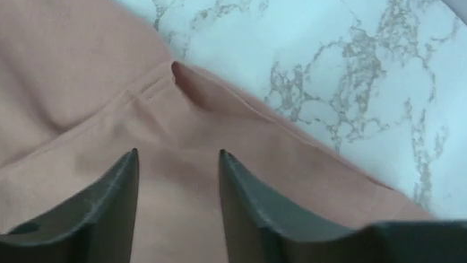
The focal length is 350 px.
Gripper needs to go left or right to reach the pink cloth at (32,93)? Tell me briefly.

Left, judging by the image.

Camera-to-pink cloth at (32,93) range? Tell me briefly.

7.4 in.

